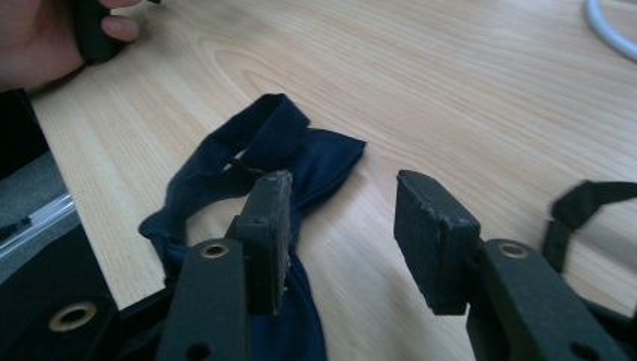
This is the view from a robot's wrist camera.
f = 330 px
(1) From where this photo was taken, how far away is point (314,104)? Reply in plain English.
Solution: 18.9 cm from the camera.
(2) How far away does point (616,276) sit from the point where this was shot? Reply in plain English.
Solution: About 11.3 cm from the camera.
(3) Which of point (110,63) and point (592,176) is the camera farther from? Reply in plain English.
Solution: Point (110,63) is farther.
